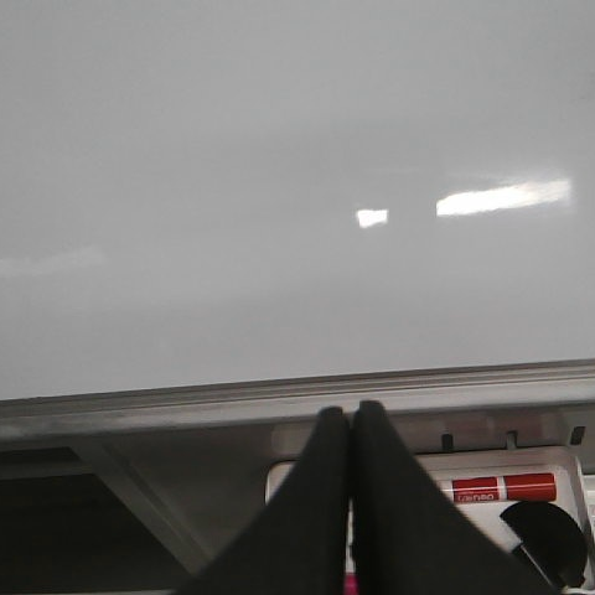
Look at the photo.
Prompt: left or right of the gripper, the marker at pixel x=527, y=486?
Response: Right

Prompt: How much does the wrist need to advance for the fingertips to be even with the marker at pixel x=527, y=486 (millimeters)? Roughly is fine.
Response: 223 mm

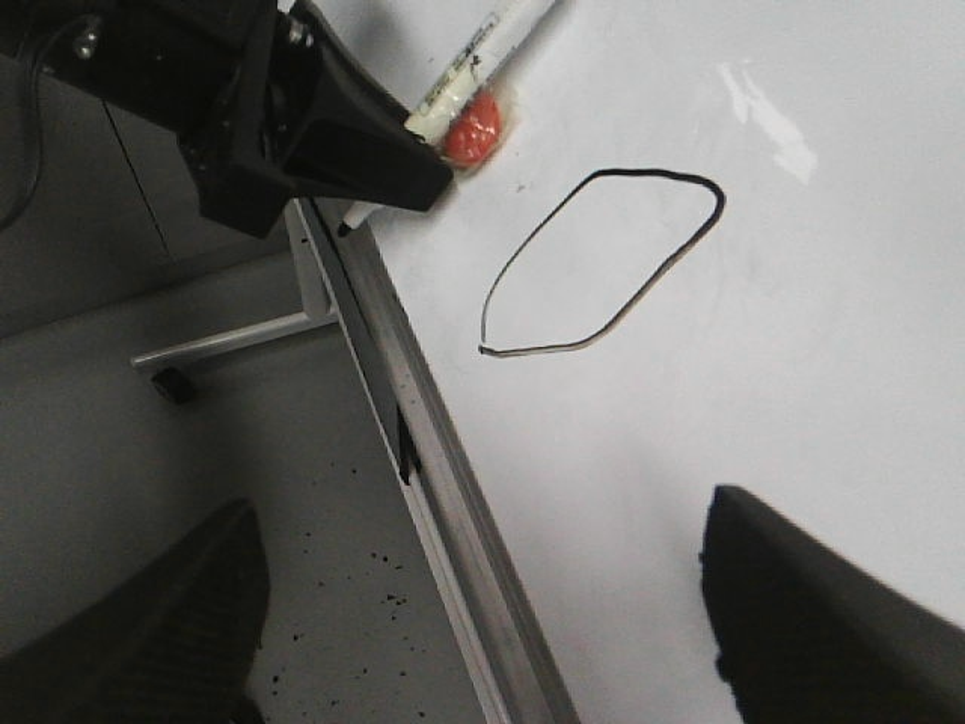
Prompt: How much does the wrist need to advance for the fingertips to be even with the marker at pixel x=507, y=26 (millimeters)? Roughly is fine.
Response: 188 mm

